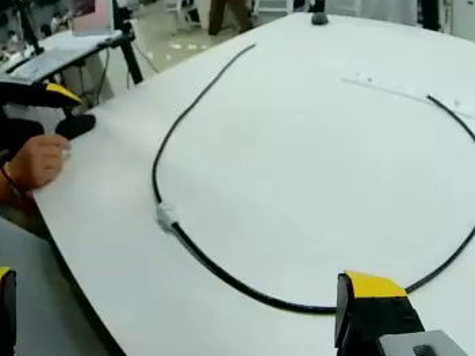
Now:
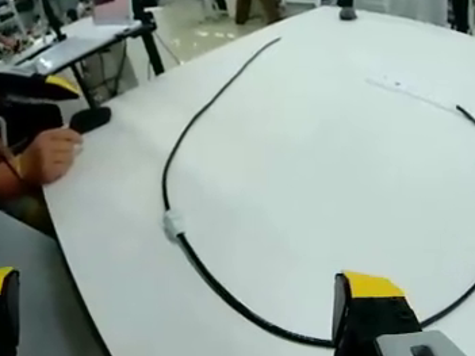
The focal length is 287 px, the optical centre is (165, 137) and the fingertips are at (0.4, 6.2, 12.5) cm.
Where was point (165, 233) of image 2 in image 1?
[159, 224]
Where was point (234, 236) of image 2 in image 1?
[227, 223]
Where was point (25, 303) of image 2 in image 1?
[21, 304]
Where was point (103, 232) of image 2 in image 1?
[98, 229]
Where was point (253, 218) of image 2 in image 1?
[243, 206]
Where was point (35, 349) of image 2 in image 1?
[32, 350]
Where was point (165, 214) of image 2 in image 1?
[158, 206]
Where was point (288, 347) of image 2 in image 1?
[288, 320]
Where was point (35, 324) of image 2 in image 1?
[31, 324]
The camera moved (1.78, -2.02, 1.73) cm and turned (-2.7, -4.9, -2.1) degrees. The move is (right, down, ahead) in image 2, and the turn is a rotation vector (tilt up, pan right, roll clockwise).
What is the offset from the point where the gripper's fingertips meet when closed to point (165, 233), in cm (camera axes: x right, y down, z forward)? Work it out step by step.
In image 1: (159, 224)
Lens distortion: small
With the camera's turn undone = (159, 224) rotated by (2.7, 4.9, 2.1) degrees = (181, 210)
Parallax in y = 210 - 233 = -23 px
Pixels from centre = 210 - 137 = 73 px
Depth = (focal length * move down - pixels from centre * move ahead) / parallax = (287 * (-2.02) - 73 * 1.73) / (-23) = (-579.74 - 126.29) / (-23) = -706.03 / (-23) = 30.7 cm
Right of the camera ~ -0.1 cm
Down from the camera ~ 10.6 cm
Offset = (right, down, depth) - fingertips = (-0.1, 10.6, 30.7) - (0.4, 6.2, 12.5) = (-0.5, 4.4, 18.2) cm
If I closed now, would that point be between the fingertips? no
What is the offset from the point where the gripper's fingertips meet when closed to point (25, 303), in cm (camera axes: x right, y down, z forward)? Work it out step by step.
In image 1: (21, 304)
Lens distortion: too large to triangulate
Estimated depth ~ 24.6 cm
Right of the camera ~ -15.4 cm
Down from the camera ~ 18.1 cm
Offset = (right, down, depth) - fingertips = (-15.4, 18.1, 24.6) - (0.4, 6.2, 12.5) = (-15.8, 11.9, 12.1) cm
If I closed now, would that point be between the fingertips? no
